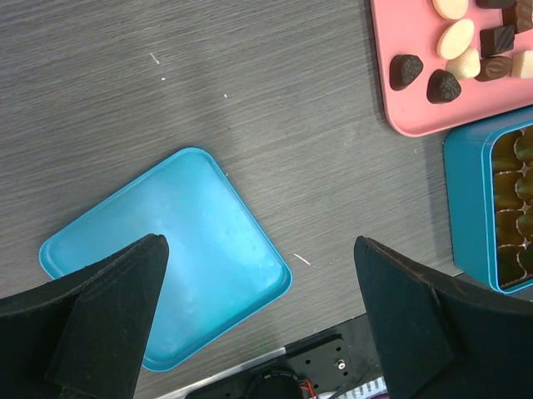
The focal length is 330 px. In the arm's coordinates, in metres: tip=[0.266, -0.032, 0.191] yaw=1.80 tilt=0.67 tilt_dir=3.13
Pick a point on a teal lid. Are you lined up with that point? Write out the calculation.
Teal lid: at (197, 251)
Spot straight below the gripper: (228, 180)
Offset right in the picture ≈ -0.032 m
Offset up in the picture ≈ -0.073 m
Picture right, in the arm's axes = (cos(yaw), sin(yaw)) = (cos(1.80), sin(1.80)) = (-0.227, 0.974)
Picture up, in the arm's axes = (-sin(yaw), cos(yaw)) = (-0.974, -0.227)
Move = offset right * picture right + offset up * picture up = -0.032 * (-0.227, 0.974) + (-0.073) * (-0.974, -0.227) = (0.078, -0.015) m
New position = tip + move = (0.266, -0.032) + (0.078, -0.015) = (0.344, -0.047) m
Distance to move = sqrt(0.078^2 + (-0.015)^2) = 0.079 m
Lined up (within 0.02 m)? 0.079 >= 0.02, so no
